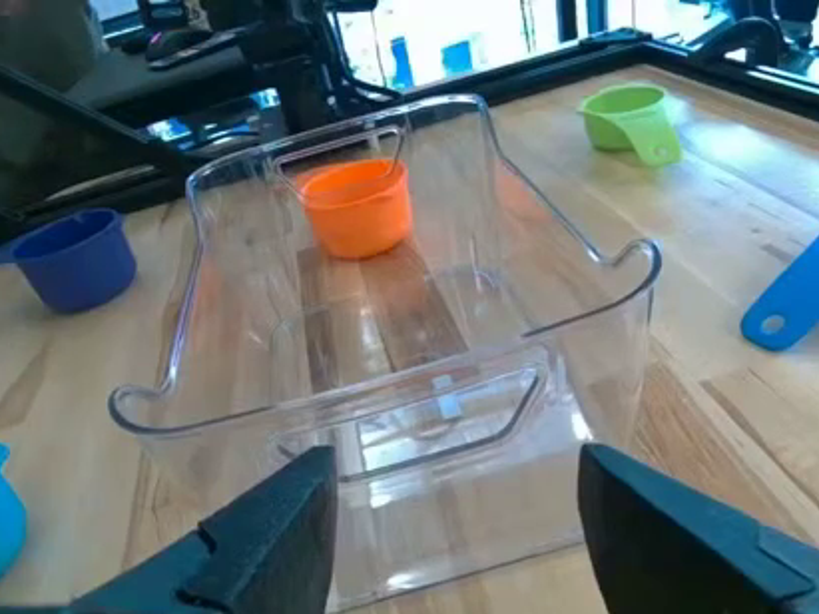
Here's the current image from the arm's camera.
Question: If this photo were mirrored left-to-right, would the orange cup at pixel (x=355, y=192) then appear to the right of the yellow top cup at pixel (x=624, y=116)?
Answer: yes

Question: Which side of the orange cup at pixel (x=355, y=192), right or left from the camera's view, can a gripper come in from sideways with no risk of bumping the yellow top cup at pixel (x=624, y=116)?
Answer: left

